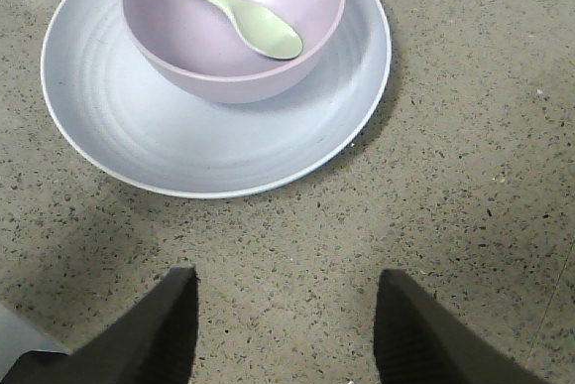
Suppose a camera move to centre the bowl at x=183, y=36 is too large. Which side of centre will the bowl at x=183, y=36 end up on, right or left? Format: JSON

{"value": "right"}

Of the two upright gridlines in a rule-of-thirds overlay, which one, right or left, is closer to the plate at x=164, y=140? Format: JSON

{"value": "left"}

